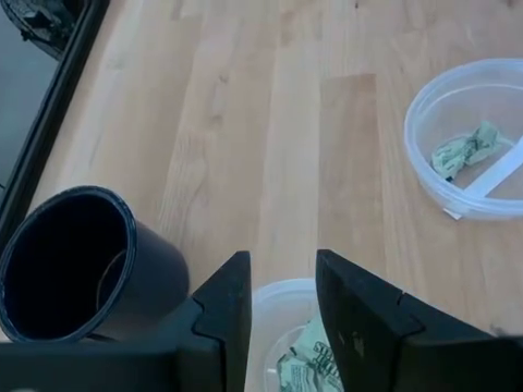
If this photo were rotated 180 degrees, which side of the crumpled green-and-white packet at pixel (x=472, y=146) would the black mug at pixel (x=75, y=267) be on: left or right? right
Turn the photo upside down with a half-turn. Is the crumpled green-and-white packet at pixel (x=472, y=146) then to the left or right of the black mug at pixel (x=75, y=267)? left
